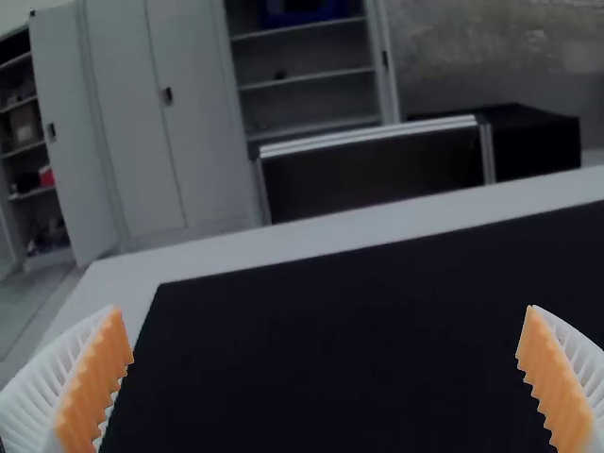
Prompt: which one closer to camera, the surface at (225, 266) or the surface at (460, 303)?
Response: The surface at (460, 303) is the nearer one.

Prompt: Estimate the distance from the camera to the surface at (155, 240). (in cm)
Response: 375.2 centimeters.

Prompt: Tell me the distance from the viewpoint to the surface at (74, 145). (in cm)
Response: It's roughly 322.3 centimeters from the lens.

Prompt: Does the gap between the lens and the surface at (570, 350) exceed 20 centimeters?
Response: No.

